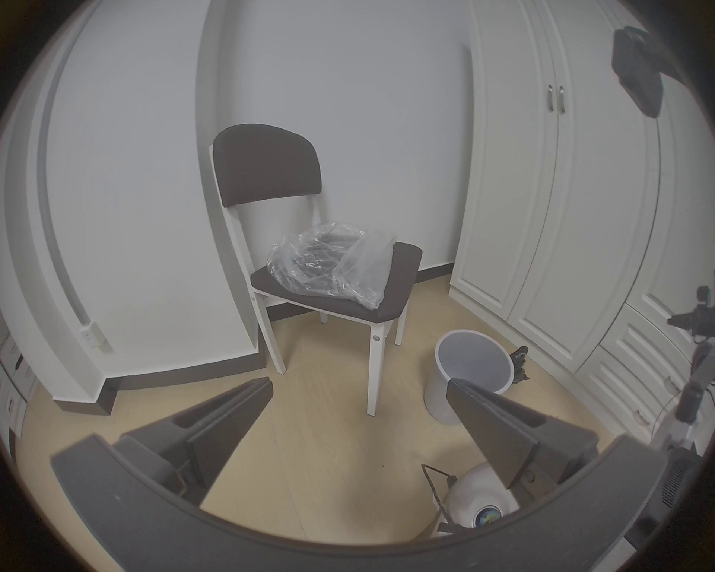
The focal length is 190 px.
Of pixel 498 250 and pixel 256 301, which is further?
pixel 498 250

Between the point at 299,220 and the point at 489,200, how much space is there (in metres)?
0.84

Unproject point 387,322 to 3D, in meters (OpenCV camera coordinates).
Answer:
(0.057, 0.068, 0.365)

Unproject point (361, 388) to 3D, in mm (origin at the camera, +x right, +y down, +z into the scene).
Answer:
(14, 368, 649)

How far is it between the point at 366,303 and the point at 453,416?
0.48 metres

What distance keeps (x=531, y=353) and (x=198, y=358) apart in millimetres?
1419

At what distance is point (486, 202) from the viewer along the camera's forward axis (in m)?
0.74

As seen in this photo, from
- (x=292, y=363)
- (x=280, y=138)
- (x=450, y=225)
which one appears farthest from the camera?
(x=450, y=225)

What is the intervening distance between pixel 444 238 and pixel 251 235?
1.11m

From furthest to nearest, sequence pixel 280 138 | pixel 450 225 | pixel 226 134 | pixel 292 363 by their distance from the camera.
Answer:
pixel 450 225
pixel 292 363
pixel 280 138
pixel 226 134

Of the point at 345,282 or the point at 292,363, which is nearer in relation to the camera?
the point at 345,282

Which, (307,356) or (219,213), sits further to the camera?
(307,356)

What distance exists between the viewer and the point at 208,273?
0.47 meters

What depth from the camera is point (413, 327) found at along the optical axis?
0.91m

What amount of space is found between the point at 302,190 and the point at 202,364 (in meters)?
0.74

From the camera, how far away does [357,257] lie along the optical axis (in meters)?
0.40

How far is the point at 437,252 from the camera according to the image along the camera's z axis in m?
1.22

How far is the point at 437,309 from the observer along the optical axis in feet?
3.37

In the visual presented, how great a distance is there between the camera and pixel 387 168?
811 millimetres

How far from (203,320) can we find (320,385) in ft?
1.53

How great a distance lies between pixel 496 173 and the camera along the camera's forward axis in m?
0.65

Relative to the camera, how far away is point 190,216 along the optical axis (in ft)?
1.25

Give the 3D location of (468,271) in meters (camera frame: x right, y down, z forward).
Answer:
(0.594, -0.082, 0.947)
